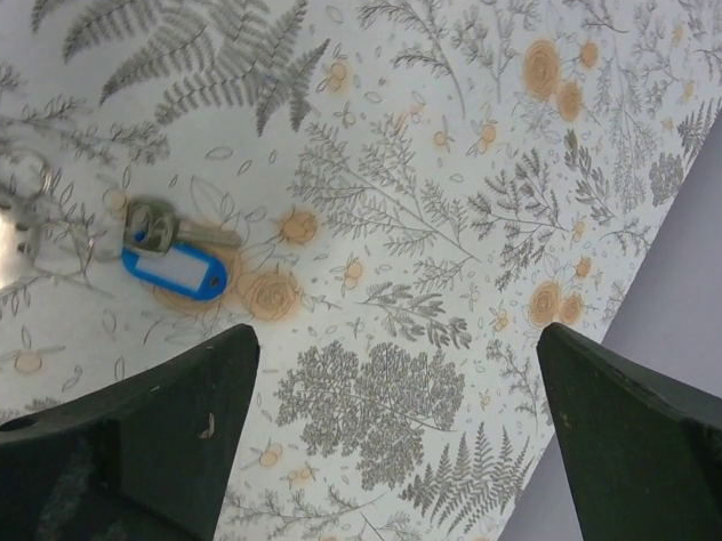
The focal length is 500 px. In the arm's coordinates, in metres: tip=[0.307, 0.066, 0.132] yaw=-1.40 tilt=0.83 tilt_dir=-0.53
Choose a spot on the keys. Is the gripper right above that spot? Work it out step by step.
Keys: pixel (171, 253)
Where the gripper would land: (251, 252)
Offset right in the picture ~ -0.039 m
Offset up in the picture ~ 0.006 m
Picture right, in the arm's axes = (cos(yaw), sin(yaw)) = (cos(-1.40), sin(-1.40)) = (0.170, -0.985)
Picture up, in the arm's axes = (-sin(yaw), cos(yaw)) = (0.985, 0.170)
Move = offset right * picture right + offset up * picture up = -0.039 * (0.170, -0.985) + 0.006 * (0.985, 0.170) = (-0.001, 0.039) m
Goal = tip + move = (0.307, 0.066) + (-0.001, 0.039) = (0.306, 0.105) m
Distance to move = sqrt((-0.001)**2 + 0.039**2) = 0.039 m
Lined up (within 0.02 m)? 0.039 >= 0.02, so no
